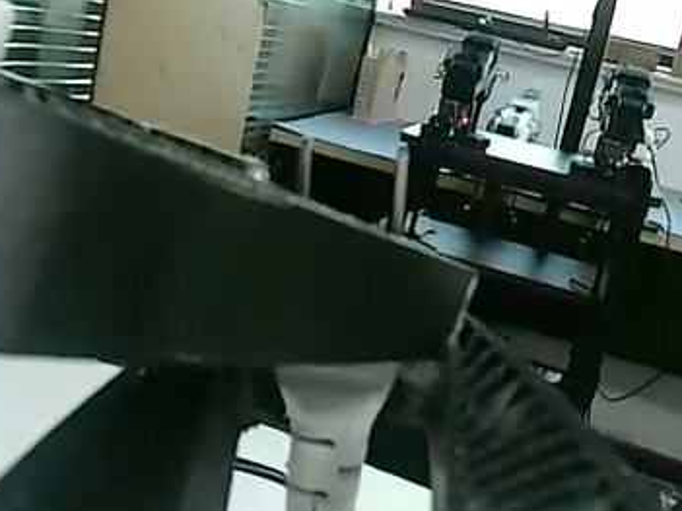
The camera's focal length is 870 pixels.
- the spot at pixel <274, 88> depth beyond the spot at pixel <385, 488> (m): 0.94
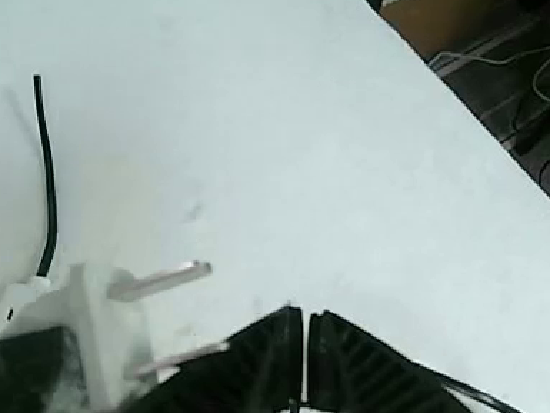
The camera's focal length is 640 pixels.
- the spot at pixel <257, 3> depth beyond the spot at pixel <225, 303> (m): 0.15
